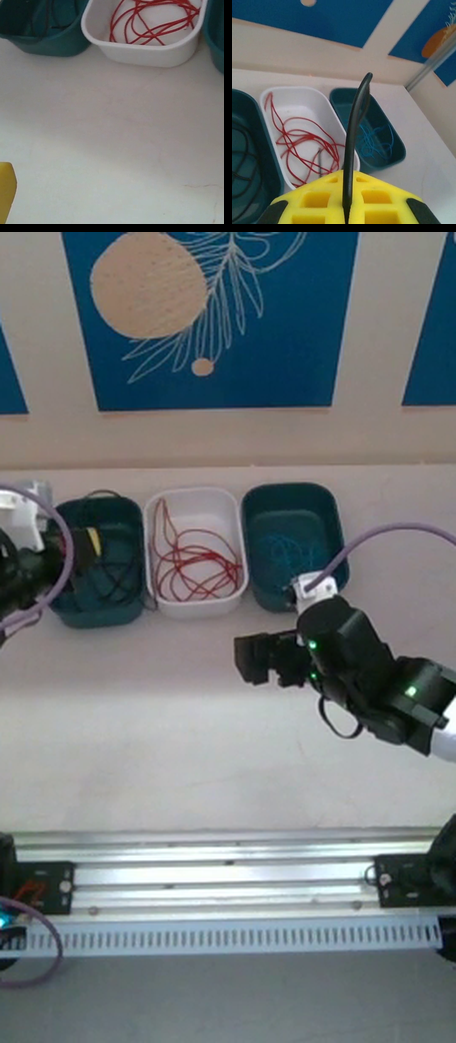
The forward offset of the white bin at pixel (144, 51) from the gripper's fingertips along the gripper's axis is 23 centimeters.
